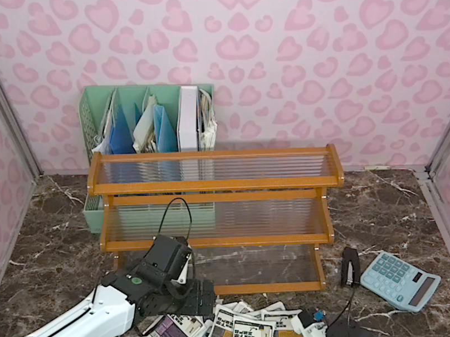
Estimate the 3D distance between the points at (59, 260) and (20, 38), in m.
0.535
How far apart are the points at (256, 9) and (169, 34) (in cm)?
20.7
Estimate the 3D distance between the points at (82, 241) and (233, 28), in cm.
64.7
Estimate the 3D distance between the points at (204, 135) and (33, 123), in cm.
51.9
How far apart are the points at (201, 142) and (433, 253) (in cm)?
64.5
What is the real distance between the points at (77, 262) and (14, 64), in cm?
50.6
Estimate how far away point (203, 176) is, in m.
1.032
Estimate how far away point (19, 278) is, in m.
1.015
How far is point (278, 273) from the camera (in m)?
1.014
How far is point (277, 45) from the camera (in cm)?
99.3
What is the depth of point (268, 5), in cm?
91.7
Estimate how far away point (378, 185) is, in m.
1.206
